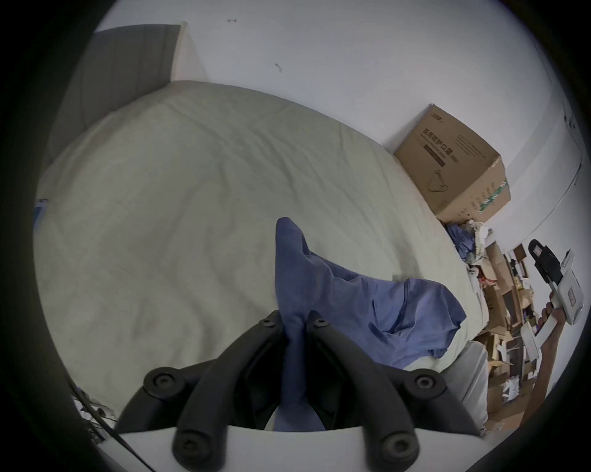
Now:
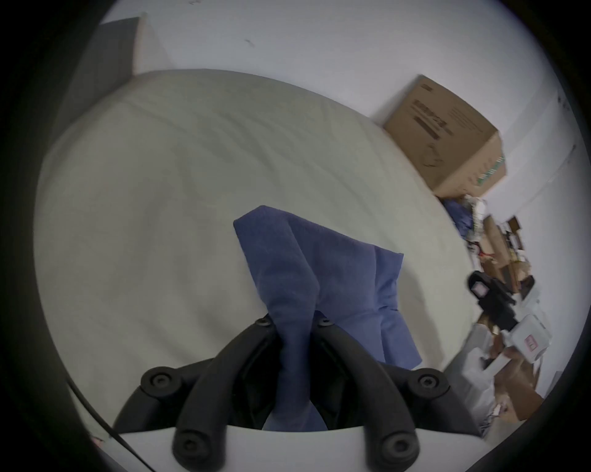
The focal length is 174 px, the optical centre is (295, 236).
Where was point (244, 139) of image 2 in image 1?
[271, 153]
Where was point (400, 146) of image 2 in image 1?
[409, 173]
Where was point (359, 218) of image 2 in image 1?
[361, 227]
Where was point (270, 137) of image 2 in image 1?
[292, 154]
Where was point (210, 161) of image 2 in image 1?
[244, 166]
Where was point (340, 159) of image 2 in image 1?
[350, 178]
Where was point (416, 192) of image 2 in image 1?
[419, 214]
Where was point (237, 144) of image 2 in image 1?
[266, 156]
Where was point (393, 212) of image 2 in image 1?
[394, 227]
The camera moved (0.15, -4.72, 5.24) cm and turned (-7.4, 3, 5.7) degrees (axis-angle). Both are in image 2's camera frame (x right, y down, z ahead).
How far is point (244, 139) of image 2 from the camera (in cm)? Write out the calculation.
Same point in image 1: (271, 153)
Lens distortion: too large to triangulate
Depth by eye ≈ 29.2 cm
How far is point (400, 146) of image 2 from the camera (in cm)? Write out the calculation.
Same point in image 1: (409, 173)
Lens distortion: too large to triangulate
Depth by eye ≈ 81.7 cm
